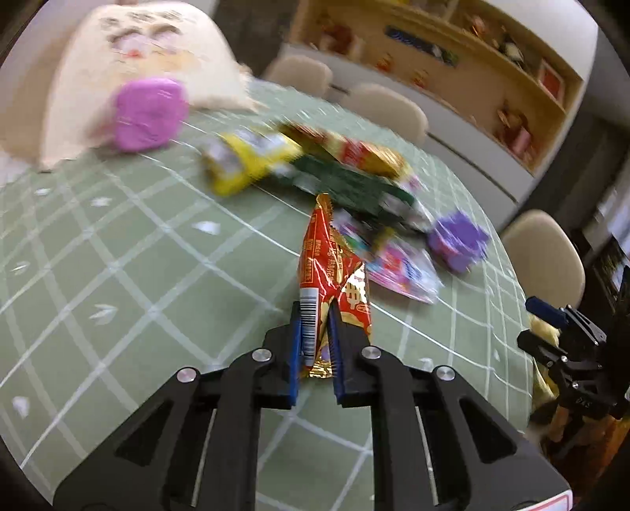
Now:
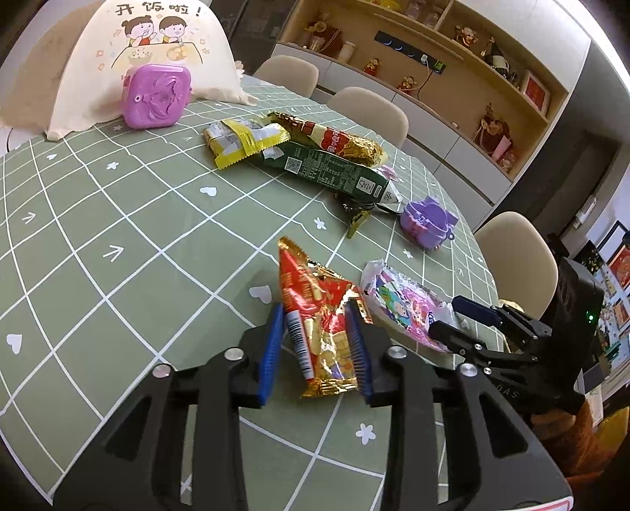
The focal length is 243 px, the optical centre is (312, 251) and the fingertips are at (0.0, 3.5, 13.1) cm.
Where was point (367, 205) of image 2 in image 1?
[390, 224]
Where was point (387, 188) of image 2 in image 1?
[414, 205]
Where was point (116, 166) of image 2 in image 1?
[107, 202]
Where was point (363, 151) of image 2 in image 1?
[385, 163]
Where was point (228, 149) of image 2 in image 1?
[229, 172]
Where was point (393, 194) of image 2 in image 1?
[420, 211]
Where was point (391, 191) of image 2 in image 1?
[419, 208]
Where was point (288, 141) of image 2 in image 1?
[300, 156]
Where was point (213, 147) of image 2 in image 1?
[213, 169]
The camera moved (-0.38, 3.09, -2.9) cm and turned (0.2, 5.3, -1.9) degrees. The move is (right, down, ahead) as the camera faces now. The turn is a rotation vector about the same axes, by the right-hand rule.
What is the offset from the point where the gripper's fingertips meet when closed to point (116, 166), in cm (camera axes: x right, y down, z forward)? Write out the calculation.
Match in image 1: (107, 202)
Lens distortion: large, but it mostly cancels out here
With the camera's turn undone = (107, 202) rotated by (-0.2, -5.3, 1.9) degrees = (67, 191)
Parallax in x = 67 - 116 = -49 px
Pixels from centre = 67 - 312 = -245 px
Depth = (focal length × move right - pixels from centre × move ahead) / parallax = (243 × (-0.38) - (-245) × (-2.9)) / (-49) = (-92.34 - 710.5) / (-49) = -802.84 / (-49) = 16.4 cm
Right of the camera ≈ -18.8 cm
Down from the camera ≈ -8.1 cm
Offset = (right, down, depth) - fingertips = (-18.8, -8.1, 16.4) - (0.0, 3.5, 13.1) = (-18.8, -11.6, 3.3) cm
Between the fingers? no
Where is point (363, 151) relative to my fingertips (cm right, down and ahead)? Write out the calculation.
Match in image 1: (385, 163)
Lens distortion: too large to triangulate
Depth ≈ 23.7 cm
Right of the camera ≈ 5.4 cm
Down from the camera ≈ -10.6 cm
Offset = (right, down, depth) - fingertips = (5.4, -10.6, 23.7) - (0.0, 3.5, 13.1) = (5.4, -14.1, 10.6) cm
Between the fingers? no
